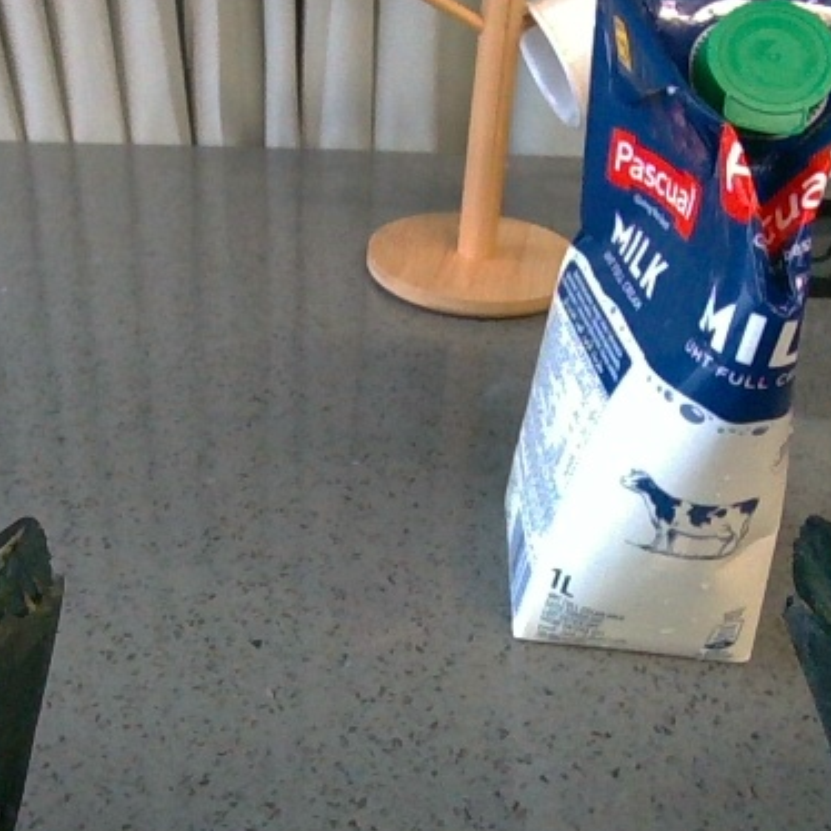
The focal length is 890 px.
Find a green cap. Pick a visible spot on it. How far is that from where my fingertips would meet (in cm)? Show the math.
Where the fingertips would meet: at (405, 532), depth ≈ 10.2 cm
Green cap: at (767, 58), depth ≈ 20.0 cm
Ahead = object depth - fingertip depth = 20.0 - 10.2 = 9.8 cm
Right of the fingertips ≈ 9.1 cm
Down from the fingertips ≈ -8.6 cm
Straight-line distance = sqrt(ahead^2 + right^2 + down^2) = sqrt(9.8^2 + 9.1^2 + (-8.6)^2) = 15.9 cm
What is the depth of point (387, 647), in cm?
28.0
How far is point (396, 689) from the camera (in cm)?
26.7
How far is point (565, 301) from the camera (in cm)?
28.4
